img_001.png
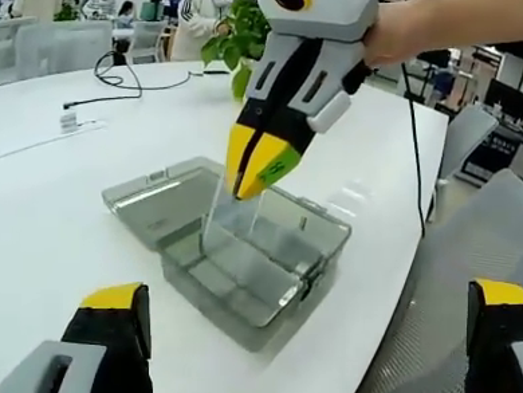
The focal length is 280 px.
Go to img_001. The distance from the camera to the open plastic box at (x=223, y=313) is 0.19 m.
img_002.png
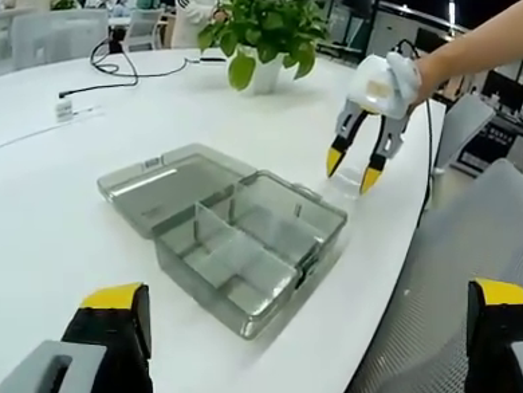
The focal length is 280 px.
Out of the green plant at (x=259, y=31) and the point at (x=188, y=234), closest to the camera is the point at (x=188, y=234).
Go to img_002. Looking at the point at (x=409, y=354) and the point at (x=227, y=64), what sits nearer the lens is the point at (x=409, y=354).
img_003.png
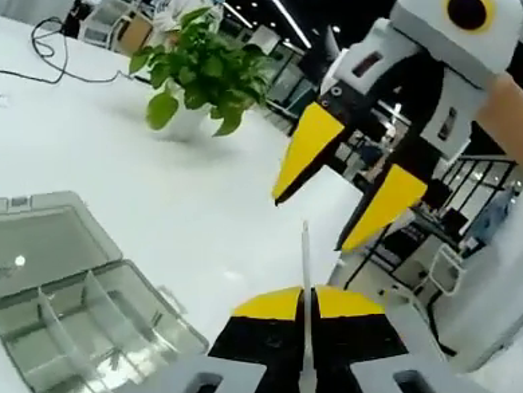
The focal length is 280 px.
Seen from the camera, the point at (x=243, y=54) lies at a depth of 0.62 m.
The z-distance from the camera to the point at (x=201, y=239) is 0.44 m.
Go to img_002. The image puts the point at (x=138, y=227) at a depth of 0.24 m.
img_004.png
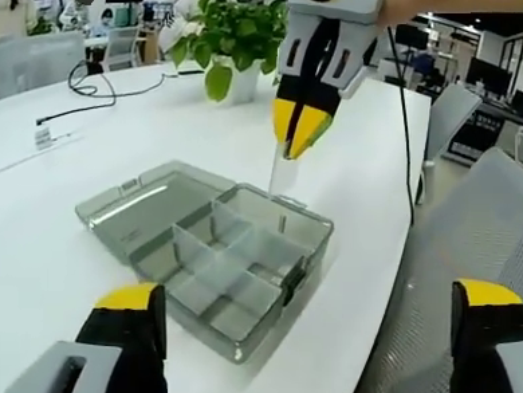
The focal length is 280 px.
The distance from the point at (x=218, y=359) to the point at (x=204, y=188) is 0.21 m.
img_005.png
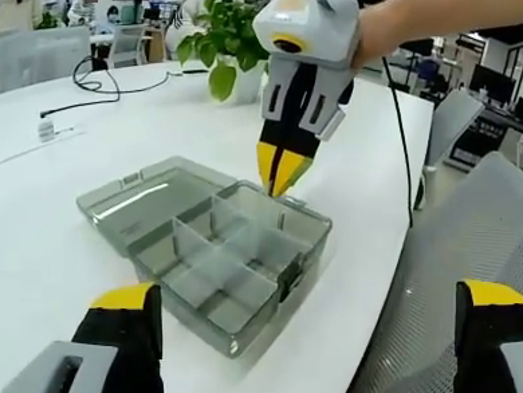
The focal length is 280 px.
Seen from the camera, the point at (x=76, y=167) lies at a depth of 0.38 m.
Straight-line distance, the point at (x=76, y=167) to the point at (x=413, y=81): 5.41 m.
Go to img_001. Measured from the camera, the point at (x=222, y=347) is 0.21 m away.
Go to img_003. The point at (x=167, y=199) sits 0.47 m from the camera.
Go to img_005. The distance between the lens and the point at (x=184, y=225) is 0.24 m.
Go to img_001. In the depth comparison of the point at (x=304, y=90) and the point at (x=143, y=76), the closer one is the point at (x=304, y=90).
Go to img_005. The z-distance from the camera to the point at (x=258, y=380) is 0.18 m.
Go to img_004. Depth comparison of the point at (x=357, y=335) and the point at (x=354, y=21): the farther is the point at (x=357, y=335).
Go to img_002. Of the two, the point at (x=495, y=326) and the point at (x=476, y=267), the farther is the point at (x=476, y=267).
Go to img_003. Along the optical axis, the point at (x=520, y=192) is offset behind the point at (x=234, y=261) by 1.44 m.
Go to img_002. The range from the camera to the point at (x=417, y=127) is 0.82 m.
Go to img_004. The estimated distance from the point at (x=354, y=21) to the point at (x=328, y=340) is 0.27 m.
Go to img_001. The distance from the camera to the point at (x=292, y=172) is 0.48 m.
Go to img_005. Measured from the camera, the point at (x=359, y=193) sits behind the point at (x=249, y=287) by 0.21 m.
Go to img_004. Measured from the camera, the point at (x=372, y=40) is 0.19 m away.
